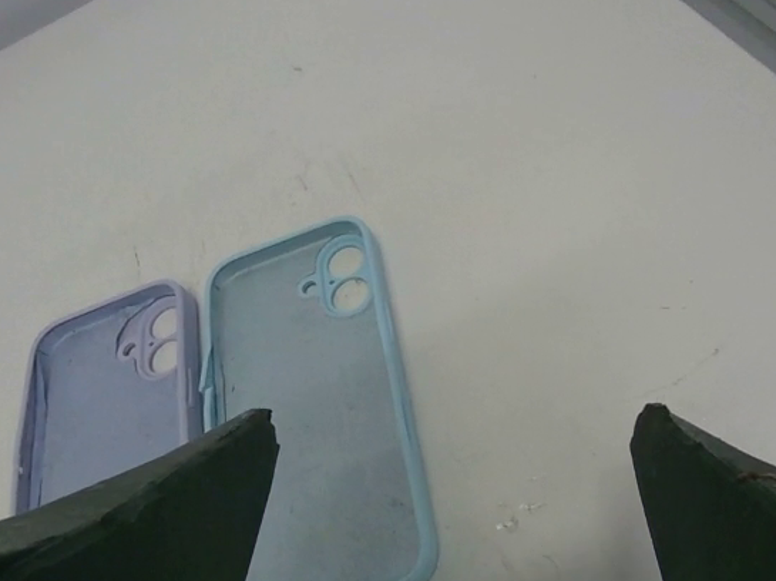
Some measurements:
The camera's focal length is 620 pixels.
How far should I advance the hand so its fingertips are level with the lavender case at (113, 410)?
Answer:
approximately 2.4 inches
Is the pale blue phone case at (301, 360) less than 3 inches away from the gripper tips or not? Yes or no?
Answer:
no
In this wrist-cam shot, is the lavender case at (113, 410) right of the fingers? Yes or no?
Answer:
no
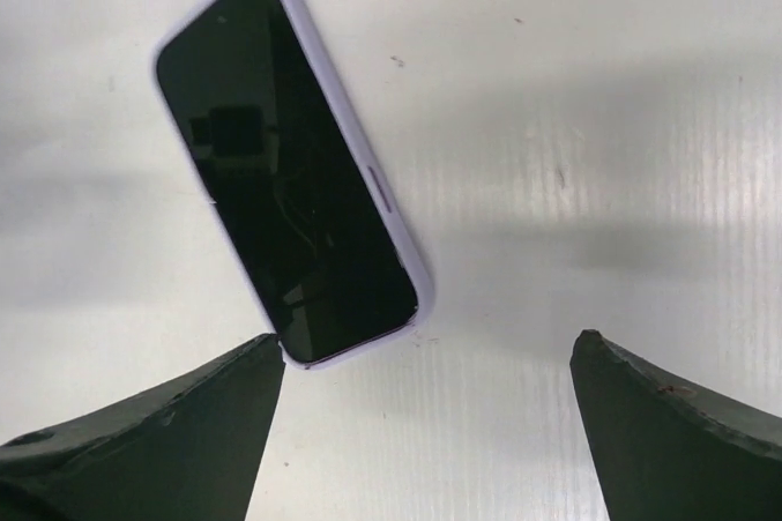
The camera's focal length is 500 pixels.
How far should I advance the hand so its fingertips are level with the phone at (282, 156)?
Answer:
approximately 3.5 inches
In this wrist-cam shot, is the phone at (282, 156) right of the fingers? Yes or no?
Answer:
no
